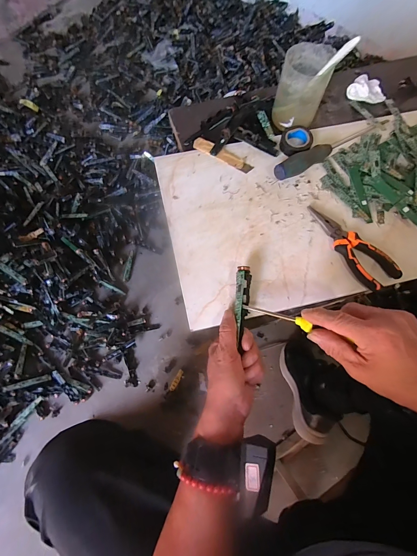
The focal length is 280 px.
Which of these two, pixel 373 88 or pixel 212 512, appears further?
pixel 373 88

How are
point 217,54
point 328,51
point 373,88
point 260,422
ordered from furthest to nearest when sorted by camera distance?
point 217,54
point 260,422
point 373,88
point 328,51

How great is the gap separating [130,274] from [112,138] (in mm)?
506

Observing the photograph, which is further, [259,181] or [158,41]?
[158,41]

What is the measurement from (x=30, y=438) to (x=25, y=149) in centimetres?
89.3

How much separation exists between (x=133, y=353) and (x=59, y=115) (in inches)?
34.99

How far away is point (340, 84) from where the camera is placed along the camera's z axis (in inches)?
21.00

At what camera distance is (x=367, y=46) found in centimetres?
100.7

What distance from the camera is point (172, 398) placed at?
75.6cm

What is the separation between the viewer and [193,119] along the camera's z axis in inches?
19.47

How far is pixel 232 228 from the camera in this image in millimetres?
415

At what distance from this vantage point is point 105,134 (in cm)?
98.5

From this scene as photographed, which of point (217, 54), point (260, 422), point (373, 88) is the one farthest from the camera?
point (217, 54)

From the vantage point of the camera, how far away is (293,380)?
0.721 meters

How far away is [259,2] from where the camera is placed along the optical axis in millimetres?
1072

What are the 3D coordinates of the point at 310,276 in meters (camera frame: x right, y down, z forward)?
(0.147, -0.002, 0.401)

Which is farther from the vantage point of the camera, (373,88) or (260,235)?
(373,88)

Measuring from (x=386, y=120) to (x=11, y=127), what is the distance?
43.44 inches

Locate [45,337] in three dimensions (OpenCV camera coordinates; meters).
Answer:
(-0.455, 0.166, 0.781)

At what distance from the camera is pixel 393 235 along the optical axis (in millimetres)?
426

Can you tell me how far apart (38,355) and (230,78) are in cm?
110.7

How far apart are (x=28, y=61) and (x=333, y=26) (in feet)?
3.740

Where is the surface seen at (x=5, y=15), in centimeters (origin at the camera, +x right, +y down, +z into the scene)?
(-74.2, -96.3, 102.4)
